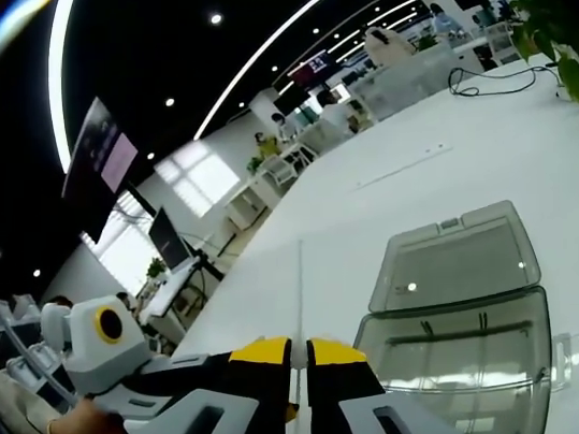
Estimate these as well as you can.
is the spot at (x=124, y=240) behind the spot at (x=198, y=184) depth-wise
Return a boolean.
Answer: False
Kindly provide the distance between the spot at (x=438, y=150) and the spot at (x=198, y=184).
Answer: ~536.1cm
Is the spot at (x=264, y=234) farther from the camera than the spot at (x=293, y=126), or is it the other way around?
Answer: The spot at (x=293, y=126)
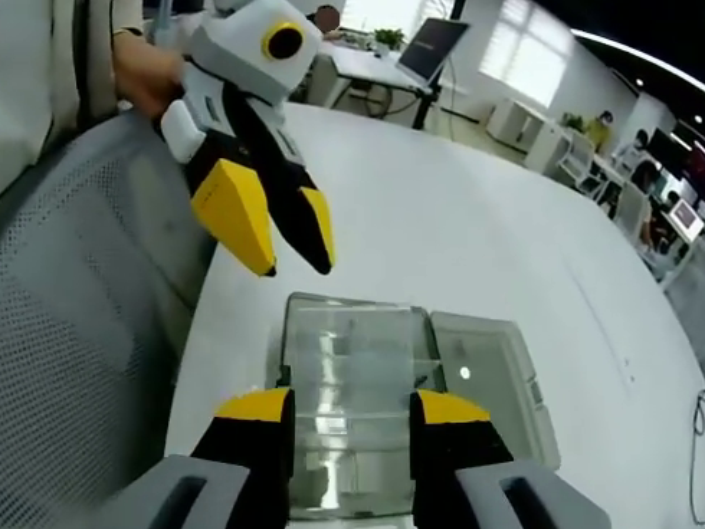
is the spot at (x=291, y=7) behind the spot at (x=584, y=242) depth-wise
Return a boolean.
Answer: False
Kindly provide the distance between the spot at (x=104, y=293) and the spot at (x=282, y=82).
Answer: ~21.8cm
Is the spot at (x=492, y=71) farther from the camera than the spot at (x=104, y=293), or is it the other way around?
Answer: The spot at (x=492, y=71)
